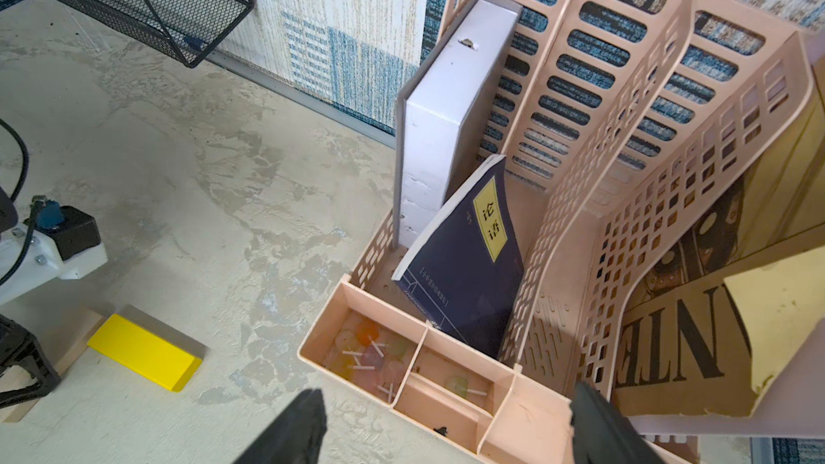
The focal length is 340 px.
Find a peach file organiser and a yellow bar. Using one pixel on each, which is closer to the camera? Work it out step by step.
Peach file organiser: pixel (656, 81), depth: about 25.1 cm
Yellow bar: pixel (122, 341), depth: about 31.6 cm
Compare the depths: 25.1 < 31.6
Closer to the camera: peach file organiser
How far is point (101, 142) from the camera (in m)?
0.426
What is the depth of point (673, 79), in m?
0.321
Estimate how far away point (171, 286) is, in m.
0.360
